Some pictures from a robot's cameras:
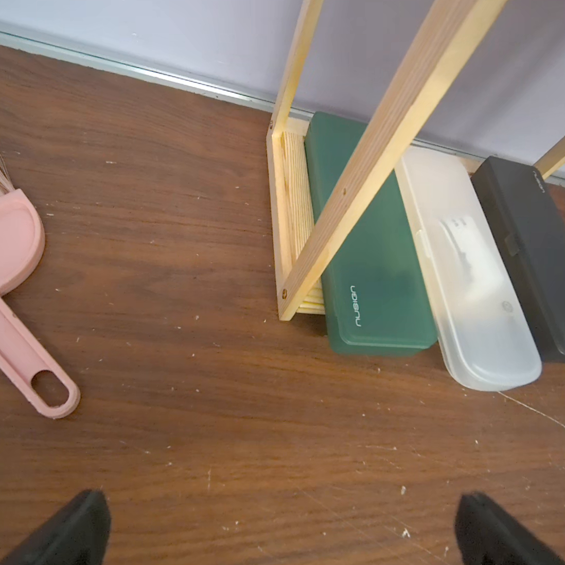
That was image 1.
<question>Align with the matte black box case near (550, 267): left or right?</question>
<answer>Right</answer>
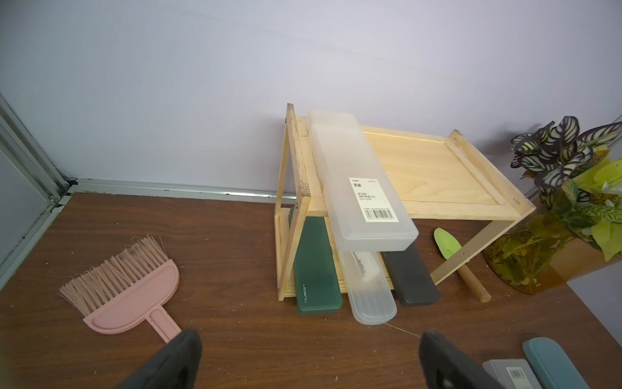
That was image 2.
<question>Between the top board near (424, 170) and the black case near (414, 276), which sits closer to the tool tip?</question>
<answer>The top board</answer>
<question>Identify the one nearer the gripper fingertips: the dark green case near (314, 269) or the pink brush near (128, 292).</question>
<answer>The dark green case</answer>
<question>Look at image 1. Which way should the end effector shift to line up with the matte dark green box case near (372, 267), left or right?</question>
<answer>Right</answer>
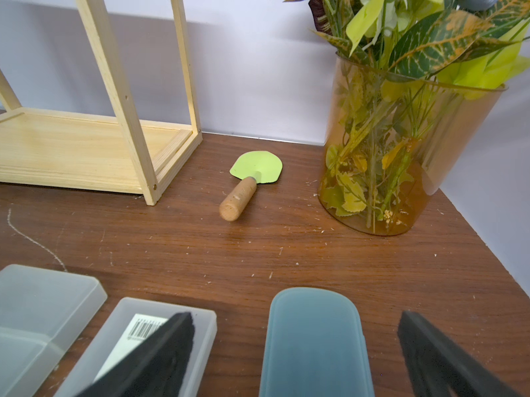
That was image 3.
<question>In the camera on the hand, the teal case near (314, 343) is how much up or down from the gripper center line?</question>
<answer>Down 7.6 centimetres</answer>
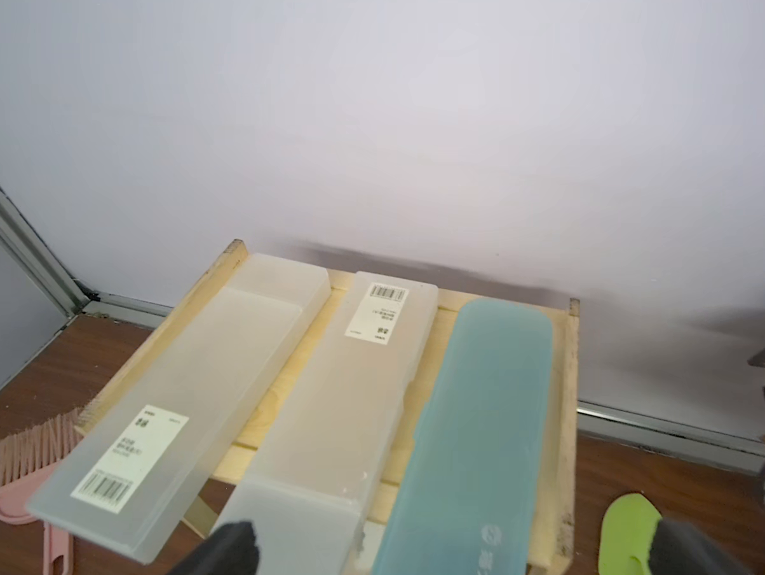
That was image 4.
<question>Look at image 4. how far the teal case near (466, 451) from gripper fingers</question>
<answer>18.2 centimetres</answer>
